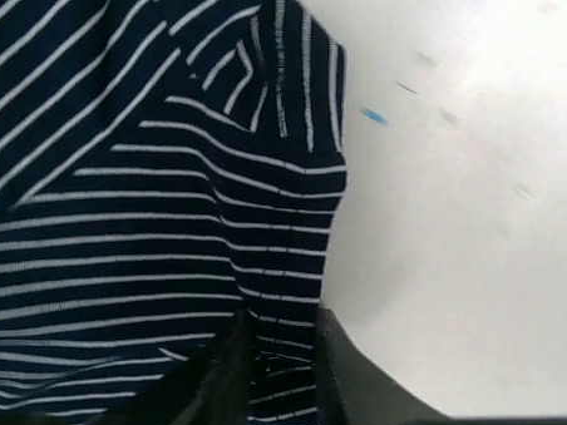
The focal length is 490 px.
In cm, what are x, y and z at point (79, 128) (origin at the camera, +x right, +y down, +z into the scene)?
(-5.1, -2.1, 12.6)

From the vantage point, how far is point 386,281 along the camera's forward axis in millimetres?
144

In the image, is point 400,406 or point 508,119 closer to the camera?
point 400,406

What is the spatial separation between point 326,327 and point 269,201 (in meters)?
0.036

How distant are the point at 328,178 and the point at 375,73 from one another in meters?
0.029

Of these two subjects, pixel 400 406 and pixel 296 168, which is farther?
pixel 296 168

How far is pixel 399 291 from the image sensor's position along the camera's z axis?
14.5cm

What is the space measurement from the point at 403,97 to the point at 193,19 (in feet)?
0.177

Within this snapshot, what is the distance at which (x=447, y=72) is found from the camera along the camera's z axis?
0.121m

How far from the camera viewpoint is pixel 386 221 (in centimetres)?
13.6

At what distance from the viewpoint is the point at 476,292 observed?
144mm

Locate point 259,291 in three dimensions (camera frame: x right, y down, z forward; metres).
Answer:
(-0.007, 0.022, 0.136)

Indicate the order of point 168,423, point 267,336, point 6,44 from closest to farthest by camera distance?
point 168,423, point 6,44, point 267,336

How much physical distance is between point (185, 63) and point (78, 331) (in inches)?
3.25

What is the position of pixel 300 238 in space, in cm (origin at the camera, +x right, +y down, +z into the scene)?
(0.5, 0.7, 13.1)

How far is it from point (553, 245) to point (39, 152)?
143 mm

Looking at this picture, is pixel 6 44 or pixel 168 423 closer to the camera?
pixel 168 423

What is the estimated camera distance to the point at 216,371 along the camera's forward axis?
0.094 metres

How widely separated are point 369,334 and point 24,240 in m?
0.103

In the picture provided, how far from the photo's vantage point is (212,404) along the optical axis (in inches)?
3.37

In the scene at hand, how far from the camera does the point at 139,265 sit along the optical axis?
13.8 cm

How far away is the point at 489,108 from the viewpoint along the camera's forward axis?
0.406ft

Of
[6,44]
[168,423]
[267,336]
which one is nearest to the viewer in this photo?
[168,423]
